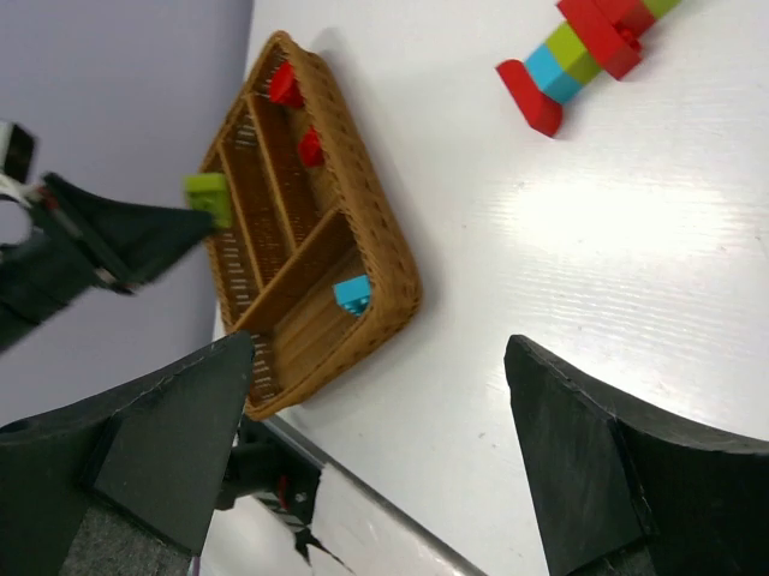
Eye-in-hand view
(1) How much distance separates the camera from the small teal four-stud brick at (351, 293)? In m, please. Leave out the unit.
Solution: 0.414
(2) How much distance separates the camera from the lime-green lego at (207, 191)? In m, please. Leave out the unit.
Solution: 0.398
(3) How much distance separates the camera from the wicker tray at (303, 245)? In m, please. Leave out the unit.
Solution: 0.492
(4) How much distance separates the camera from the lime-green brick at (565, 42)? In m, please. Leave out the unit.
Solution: 0.317
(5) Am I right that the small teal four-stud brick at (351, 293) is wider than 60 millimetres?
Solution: No.
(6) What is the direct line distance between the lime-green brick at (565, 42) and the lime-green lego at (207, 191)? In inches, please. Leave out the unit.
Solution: 11.8
